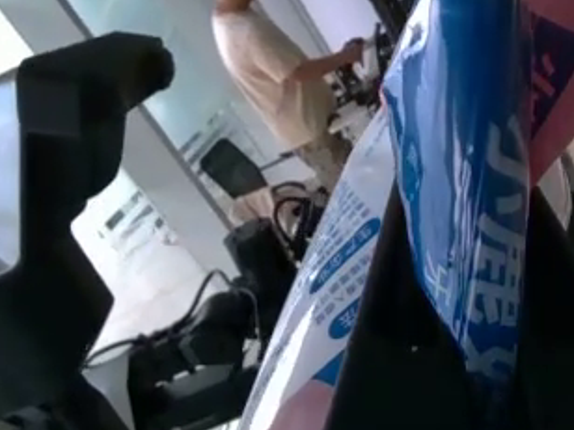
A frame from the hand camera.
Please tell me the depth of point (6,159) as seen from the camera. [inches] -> Approx. 9.7 inches.
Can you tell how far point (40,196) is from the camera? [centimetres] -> Approx. 25.8 centimetres.
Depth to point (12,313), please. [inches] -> Approx. 11.1 inches.
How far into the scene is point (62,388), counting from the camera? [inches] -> Approx. 11.8 inches.
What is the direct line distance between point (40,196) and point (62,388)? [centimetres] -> Approx. 9.6 centimetres.
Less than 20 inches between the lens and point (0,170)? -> Yep.
